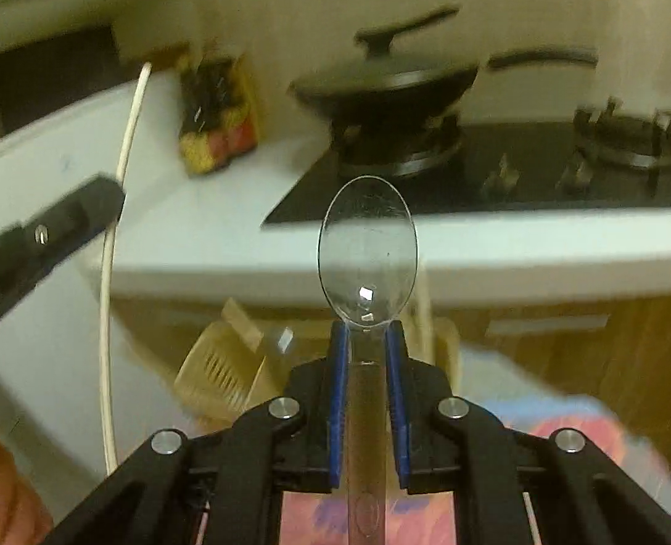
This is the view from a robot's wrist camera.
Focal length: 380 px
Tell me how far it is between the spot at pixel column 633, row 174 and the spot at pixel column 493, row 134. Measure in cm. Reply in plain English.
The distance is about 28.8 cm.

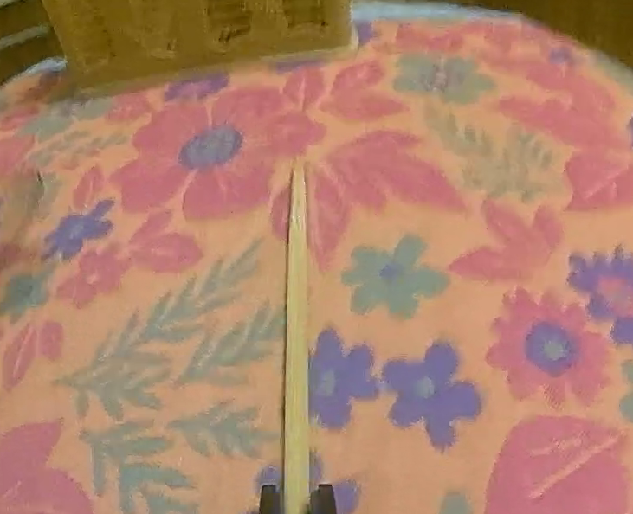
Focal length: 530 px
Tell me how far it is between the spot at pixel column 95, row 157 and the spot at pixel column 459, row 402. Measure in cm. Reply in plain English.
The distance is about 21.6 cm.

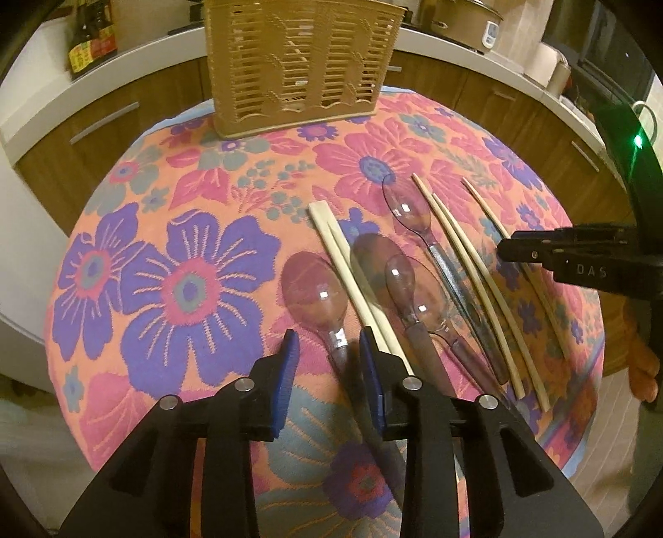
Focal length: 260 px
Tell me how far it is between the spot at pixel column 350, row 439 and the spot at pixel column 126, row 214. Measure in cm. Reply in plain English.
The distance is about 22.5 cm.

